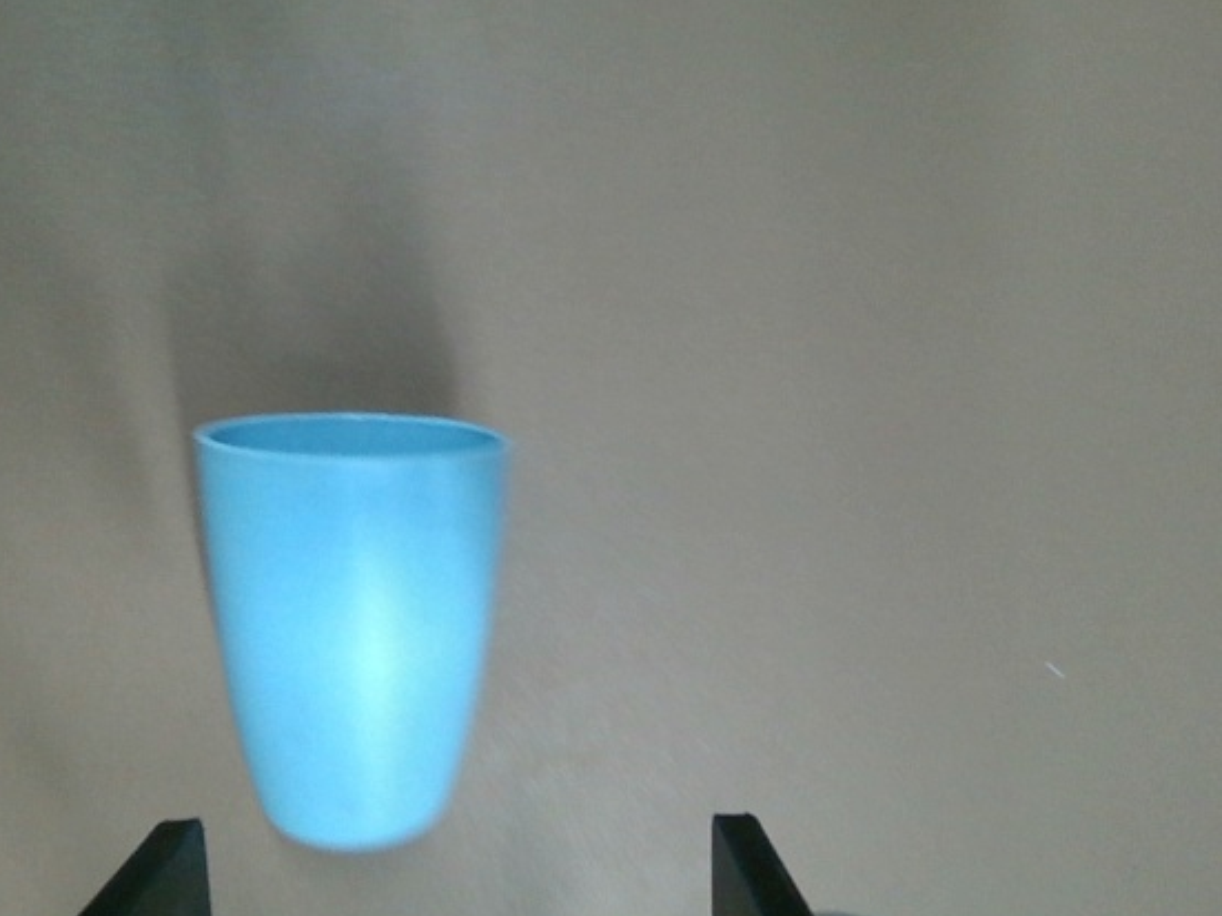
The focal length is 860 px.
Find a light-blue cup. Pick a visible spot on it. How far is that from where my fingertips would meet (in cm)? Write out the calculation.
Where the fingertips would meet: at (461, 830), depth ~ 16.4 cm
Light-blue cup: at (351, 526), depth ~ 19.8 cm
Forward = object depth - fingertip depth = 19.8 - 16.4 = 3.4 cm
Right of the fingertips ~ -2.8 cm
Down from the fingertips ~ -5.8 cm
Total distance = sqrt(forward**2 + right**2 + down**2) = sqrt(3.4**2 + (-2.8)**2 + (-5.8)**2) = 7.3 cm
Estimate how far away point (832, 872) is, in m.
0.30
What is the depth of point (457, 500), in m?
0.22
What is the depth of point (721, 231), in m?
0.26
